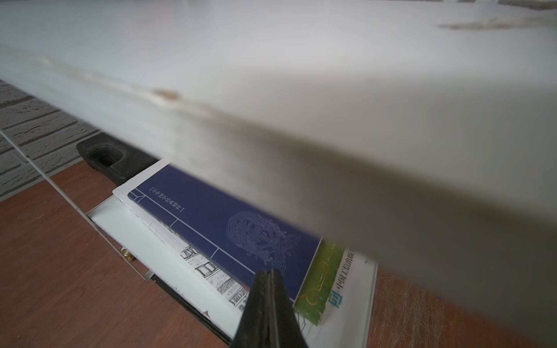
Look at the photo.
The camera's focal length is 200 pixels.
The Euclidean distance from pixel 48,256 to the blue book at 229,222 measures 454 mm.
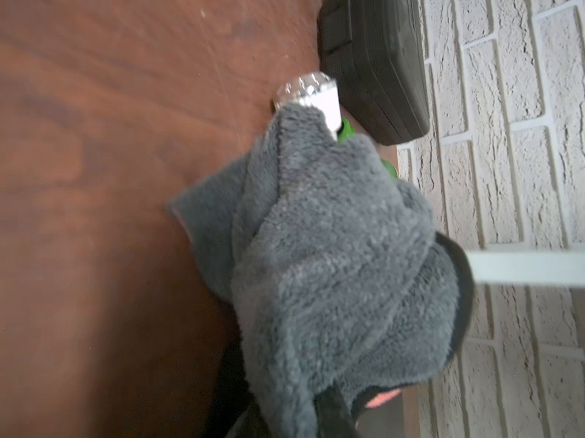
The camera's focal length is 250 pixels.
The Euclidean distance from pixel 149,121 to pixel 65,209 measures 38 mm.
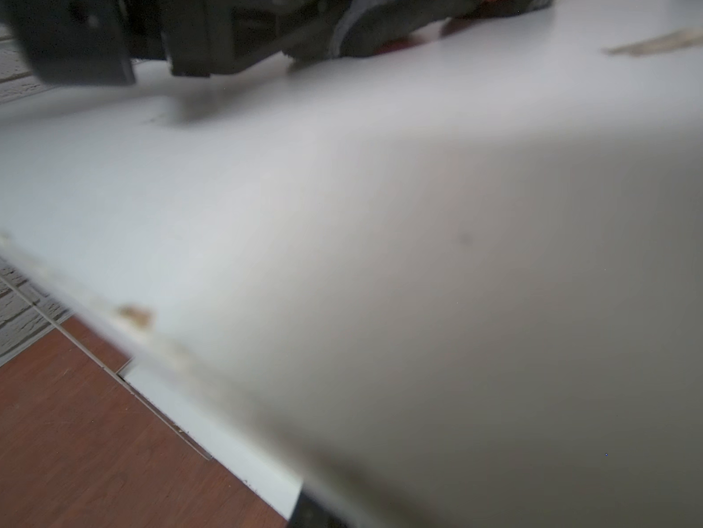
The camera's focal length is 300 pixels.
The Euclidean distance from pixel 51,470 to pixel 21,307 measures 377 mm.
